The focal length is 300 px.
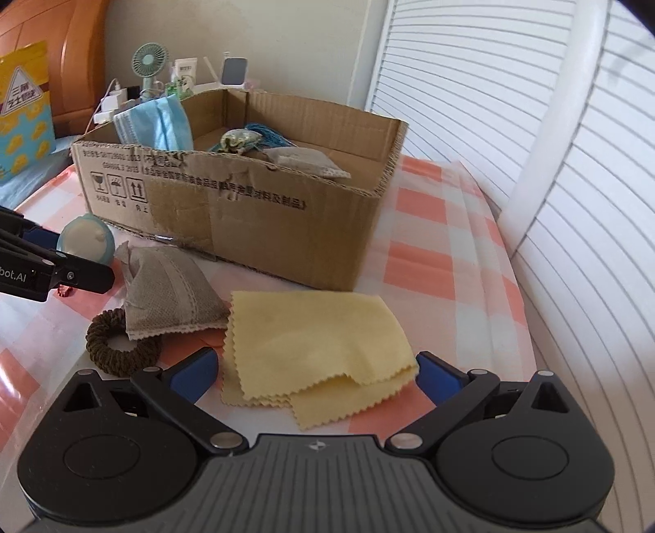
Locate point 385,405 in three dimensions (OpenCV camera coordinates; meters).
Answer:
(0.035, 0.063, 0.145)

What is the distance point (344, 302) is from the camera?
18.1 cm

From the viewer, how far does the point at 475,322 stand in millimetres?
194

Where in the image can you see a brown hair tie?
(118, 345)

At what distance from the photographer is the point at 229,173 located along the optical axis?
0.156 metres

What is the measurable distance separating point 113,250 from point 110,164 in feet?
0.220

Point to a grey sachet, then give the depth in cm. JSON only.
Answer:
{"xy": [167, 295], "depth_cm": 14.5}

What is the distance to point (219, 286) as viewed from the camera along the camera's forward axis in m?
0.194

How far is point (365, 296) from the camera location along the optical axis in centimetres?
18.7

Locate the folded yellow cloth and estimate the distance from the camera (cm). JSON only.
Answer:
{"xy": [319, 345], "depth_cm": 15.9}

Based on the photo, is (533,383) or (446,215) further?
(446,215)

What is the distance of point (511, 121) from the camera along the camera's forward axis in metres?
0.326

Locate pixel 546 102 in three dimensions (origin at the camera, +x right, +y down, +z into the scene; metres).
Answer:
(0.293, -0.227, 0.252)

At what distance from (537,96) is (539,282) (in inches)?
9.72

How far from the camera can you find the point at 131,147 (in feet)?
0.527

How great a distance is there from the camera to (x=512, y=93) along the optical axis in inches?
12.13

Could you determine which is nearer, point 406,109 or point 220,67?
point 406,109

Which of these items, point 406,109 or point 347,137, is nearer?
point 347,137

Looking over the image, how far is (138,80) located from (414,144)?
0.876 meters

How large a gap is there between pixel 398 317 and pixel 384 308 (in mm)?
21
